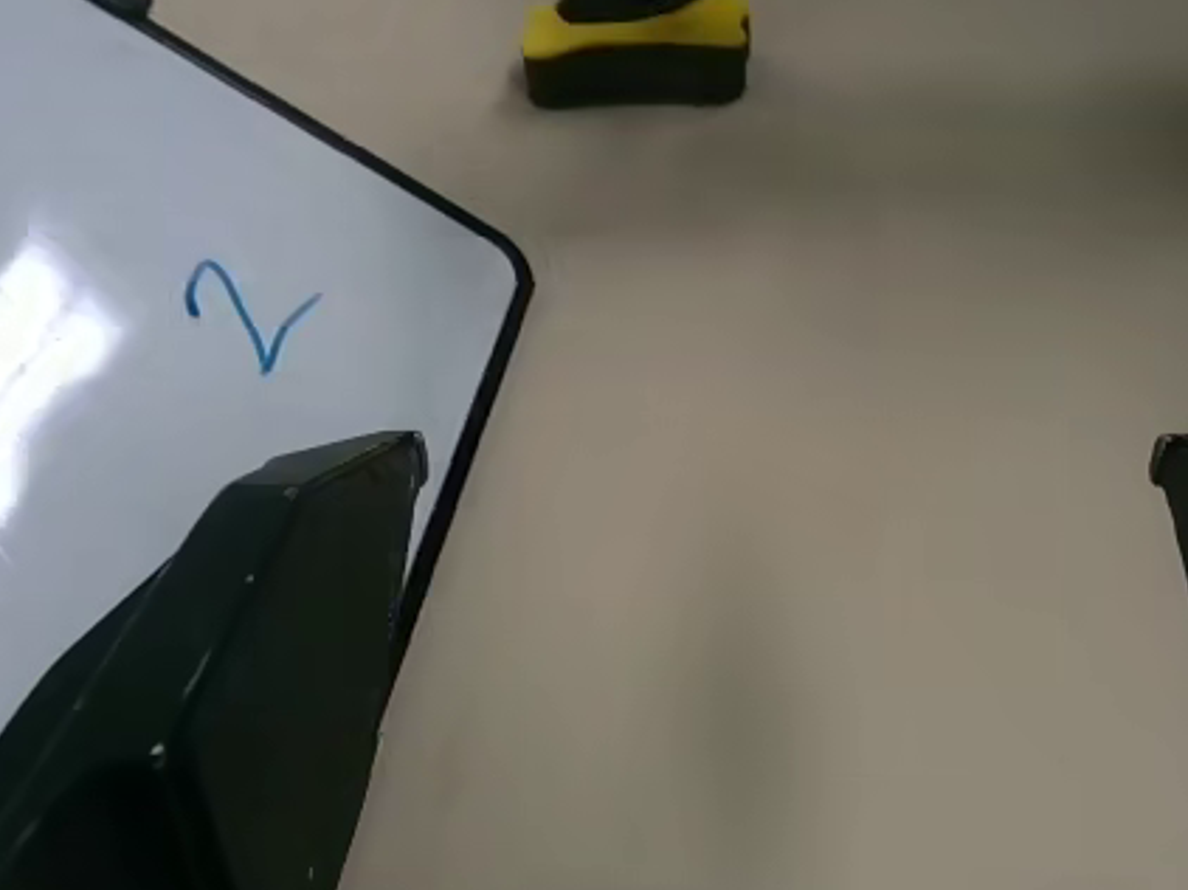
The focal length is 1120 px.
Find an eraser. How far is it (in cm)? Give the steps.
Location: (688, 54)
Opposite edges: (526, 65), (750, 44)
Size in pixels = √((750 - 526)² + (65 - 44)²) = 225 px
Real size ≈ 6.8 cm
Distance = focal length × real size / size in pixels = 1120 × 6.8 / 225 = 33.8 cm
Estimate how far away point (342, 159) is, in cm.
26.7
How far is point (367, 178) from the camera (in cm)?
27.0
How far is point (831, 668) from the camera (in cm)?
22.3
